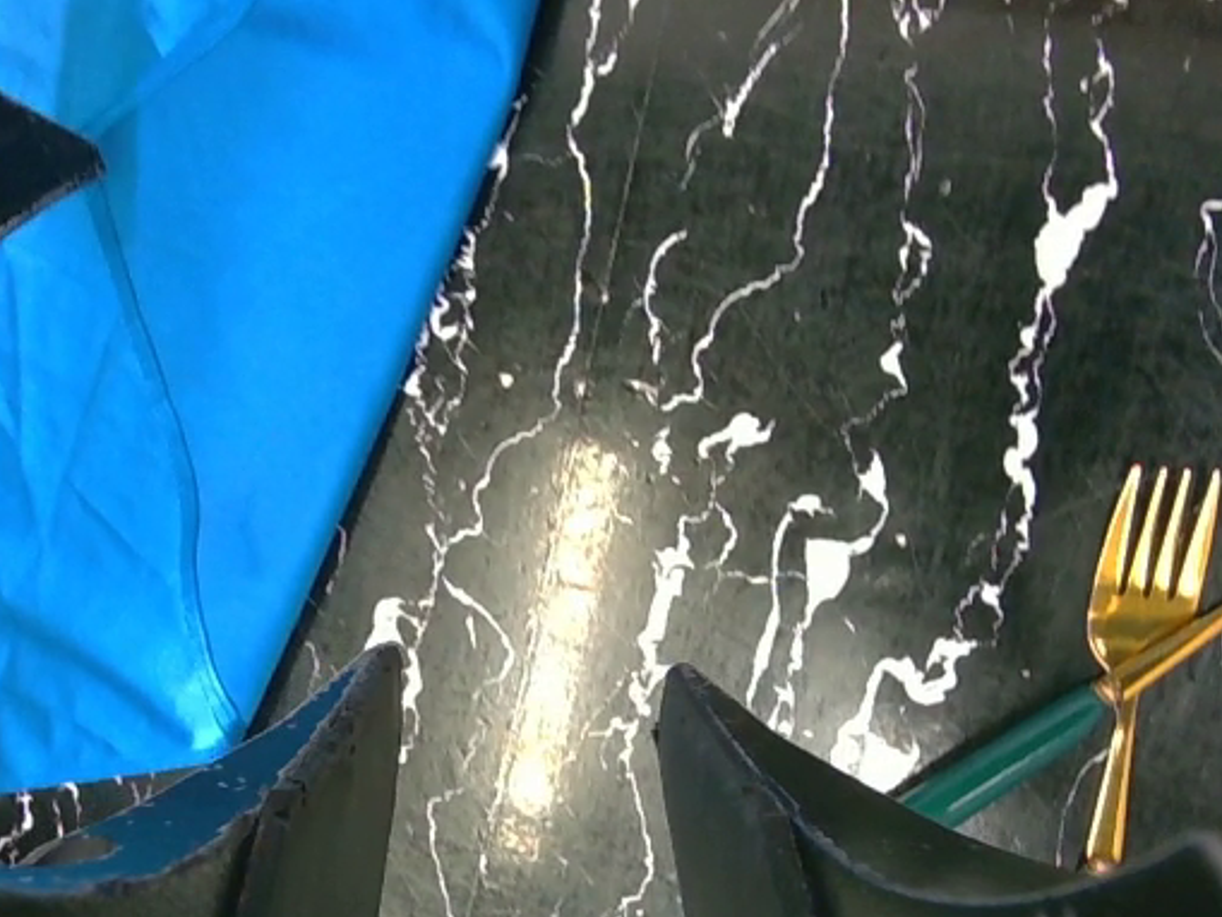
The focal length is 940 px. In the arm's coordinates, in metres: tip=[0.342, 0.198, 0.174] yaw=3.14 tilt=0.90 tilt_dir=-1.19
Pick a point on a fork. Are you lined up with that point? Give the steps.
Fork: at (1141, 596)
Spot straight below the gripper: (743, 592)
Offset right in the image ≈ 0.106 m
Offset up in the image ≈ 0.002 m
Image right, in the arm's axes = (cos(yaw), sin(yaw)) = (cos(3.14), sin(3.14)) = (-1.000, 0.002)
Image up, in the arm's axes = (-sin(yaw), cos(yaw)) = (-0.002, -1.000)
Move = offset right * image right + offset up * image up = 0.106 * (-1.000, 0.002) + 0.002 * (-0.002, -1.000) = (-0.106, -0.002) m
New position = tip + move = (0.342, 0.198) + (-0.106, -0.002) = (0.236, 0.196) m
Distance to move = sqrt((-0.106)^2 + (-0.002)^2) = 0.106 m
Lined up (within 0.02 m)? 0.106 >= 0.02, so no
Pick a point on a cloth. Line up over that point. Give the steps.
Cloth: at (114, 421)
Spot straight below the gripper: (743, 592)
Offset right in the image ≈ -0.264 m
Offset up in the image ≈ 0.066 m
Image right, in the arm's axes = (cos(yaw), sin(yaw)) = (cos(3.14), sin(3.14)) = (-1.000, 0.002)
Image up, in the arm's axes = (-sin(yaw), cos(yaw)) = (-0.002, -1.000)
Move = offset right * image right + offset up * image up = -0.264 * (-1.000, 0.002) + 0.066 * (-0.002, -1.000) = (0.264, -0.067) m
New position = tip + move = (0.342, 0.198) + (0.264, -0.067) = (0.606, 0.131) m
Distance to move = sqrt(0.264^2 + (-0.067)^2) = 0.272 m
Lined up already (within 0.02 m)? 0.272 >= 0.02, so no
